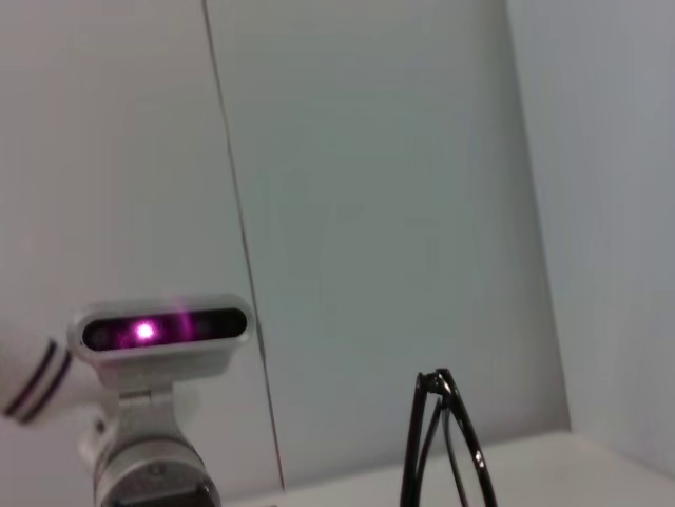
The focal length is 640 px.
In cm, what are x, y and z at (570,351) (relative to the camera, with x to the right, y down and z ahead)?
(28.5, 12.2, 81.5)

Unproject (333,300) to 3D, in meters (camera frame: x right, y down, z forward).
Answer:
(-0.013, 0.052, 0.735)

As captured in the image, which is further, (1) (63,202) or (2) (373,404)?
(2) (373,404)

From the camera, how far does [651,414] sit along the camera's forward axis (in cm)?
67.9

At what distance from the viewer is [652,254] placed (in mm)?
625

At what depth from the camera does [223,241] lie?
68.9cm

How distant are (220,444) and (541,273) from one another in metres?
0.446

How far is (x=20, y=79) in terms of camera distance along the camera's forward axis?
2.056 feet

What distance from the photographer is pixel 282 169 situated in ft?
2.300

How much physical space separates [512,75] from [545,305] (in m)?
0.293

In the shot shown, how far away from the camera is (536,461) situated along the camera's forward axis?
2.469 feet

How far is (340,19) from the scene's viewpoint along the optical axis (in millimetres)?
698

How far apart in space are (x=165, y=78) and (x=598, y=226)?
1.587 ft

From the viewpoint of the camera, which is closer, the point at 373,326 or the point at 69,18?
the point at 69,18

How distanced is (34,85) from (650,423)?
28.24 inches

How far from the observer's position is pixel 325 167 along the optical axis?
0.715 meters
